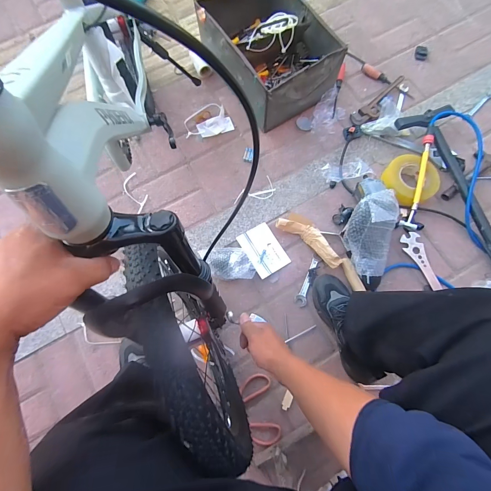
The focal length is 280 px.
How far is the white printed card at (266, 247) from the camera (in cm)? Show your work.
Edge pixels: (250, 229), (277, 271)
Actual size across the line of sight: about 14.5 cm
Size in pixels = sqrt((277 - 250)^2 + (271 - 229)^2) = 50 px
Depth = focal length * actual size / size in pixels = 280 * 14.5 / 50 = 81.2 cm
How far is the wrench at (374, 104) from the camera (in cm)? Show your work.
Edge pixels: (349, 120), (404, 78)
Actual size across the line of sight: about 22.3 cm
Size in pixels = sqrt((404 - 349)^2 + (120 - 78)^2) = 69 px
Depth = focal length * actual size / size in pixels = 280 * 22.3 / 69 = 90.5 cm
